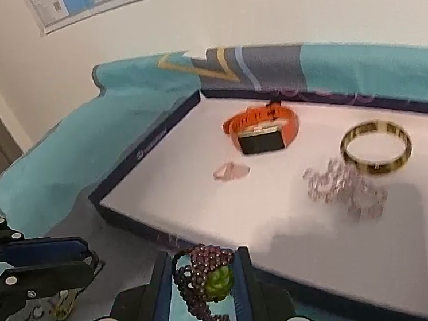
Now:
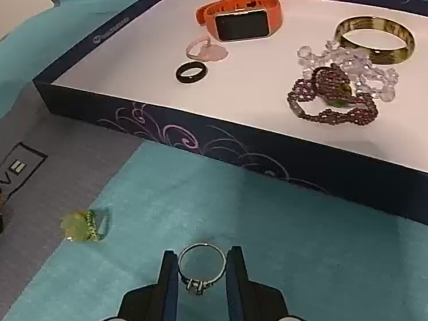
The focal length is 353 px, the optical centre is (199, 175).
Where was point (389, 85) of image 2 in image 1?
[378, 202]
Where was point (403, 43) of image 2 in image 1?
[401, 149]
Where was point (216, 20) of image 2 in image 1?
[239, 139]
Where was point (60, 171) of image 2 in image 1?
[115, 279]
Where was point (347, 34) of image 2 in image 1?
[351, 146]
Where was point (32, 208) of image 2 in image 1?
[95, 309]
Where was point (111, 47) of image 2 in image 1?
[151, 161]
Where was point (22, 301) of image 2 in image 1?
out of view
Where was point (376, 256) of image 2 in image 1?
out of view
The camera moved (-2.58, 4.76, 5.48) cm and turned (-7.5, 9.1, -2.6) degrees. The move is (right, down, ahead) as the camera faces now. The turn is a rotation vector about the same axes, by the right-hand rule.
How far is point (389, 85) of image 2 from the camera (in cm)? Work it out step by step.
Match in image 1: (378, 202)
Lens distortion: too large to triangulate
Depth ≈ 19.1 cm
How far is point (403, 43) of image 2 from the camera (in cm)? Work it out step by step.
Match in image 1: (401, 149)
Lens distortion: too large to triangulate
Depth ≈ 21.8 cm
